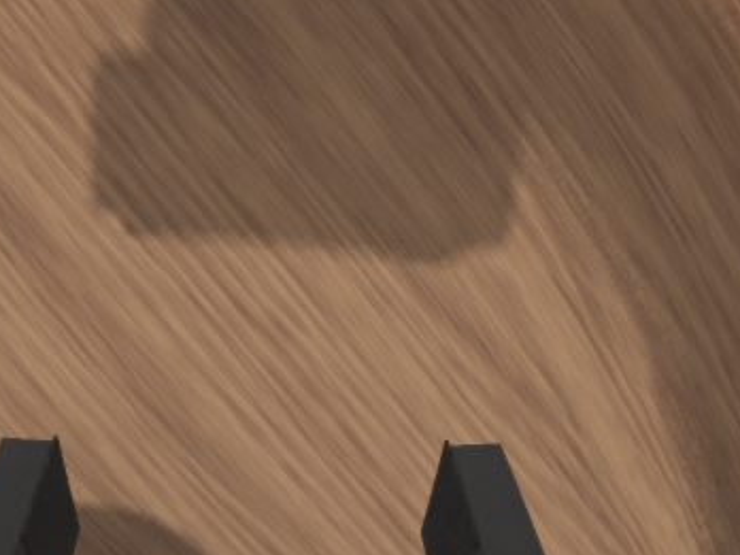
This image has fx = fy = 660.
I need the actual distance from the spot at pixel x=551, y=368 to the spot at pixel x=522, y=339, not the on-screen one. Measure in inches. Return JSON.
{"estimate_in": 0.5}
Give me the depth of the spot at pixel x=551, y=368. Measure in inches. Return JSON.
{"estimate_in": 7.2}
Straight-line distance, the spot at pixel x=643, y=551 to the spot at pixel x=673, y=20? Measure in inches. Return JSON.
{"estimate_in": 6.5}
Can you measure the spot at pixel x=526, y=394 to the spot at pixel x=120, y=122? Measure in inches. Return JSON.
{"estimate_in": 5.3}
